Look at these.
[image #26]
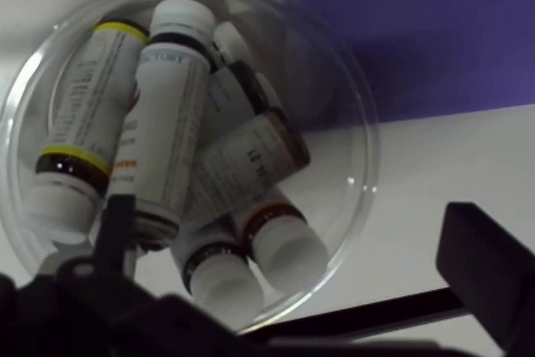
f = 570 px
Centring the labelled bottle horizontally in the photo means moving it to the right.
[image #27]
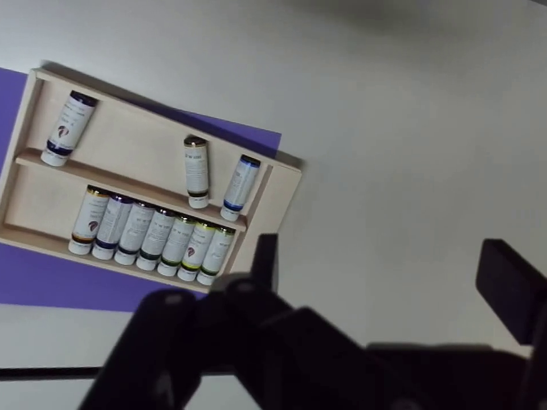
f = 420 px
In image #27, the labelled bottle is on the left.
